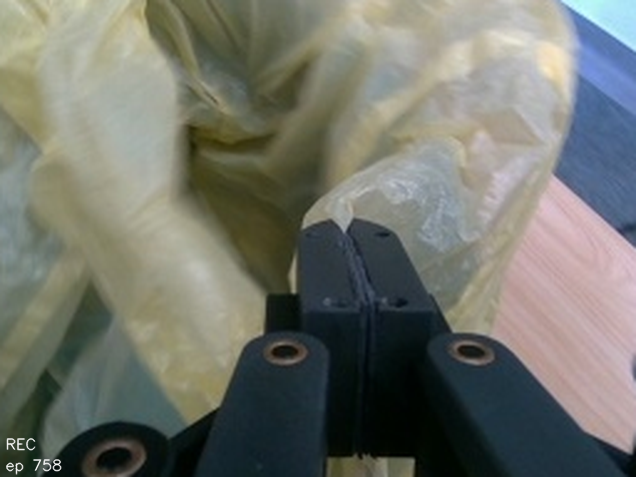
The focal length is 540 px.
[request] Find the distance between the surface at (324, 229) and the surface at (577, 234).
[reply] around 45.2 centimetres
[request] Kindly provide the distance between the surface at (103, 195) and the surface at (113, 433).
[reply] around 11.5 centimetres
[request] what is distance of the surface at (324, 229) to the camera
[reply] around 11.7 centimetres
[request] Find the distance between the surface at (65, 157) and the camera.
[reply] around 15.9 centimetres
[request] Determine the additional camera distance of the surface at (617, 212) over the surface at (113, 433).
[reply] around 131.1 centimetres
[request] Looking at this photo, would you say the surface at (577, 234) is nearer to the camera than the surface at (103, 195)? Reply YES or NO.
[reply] NO
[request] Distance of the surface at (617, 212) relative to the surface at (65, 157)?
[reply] around 146.5 centimetres
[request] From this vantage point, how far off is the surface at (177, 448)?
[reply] around 6.1 centimetres
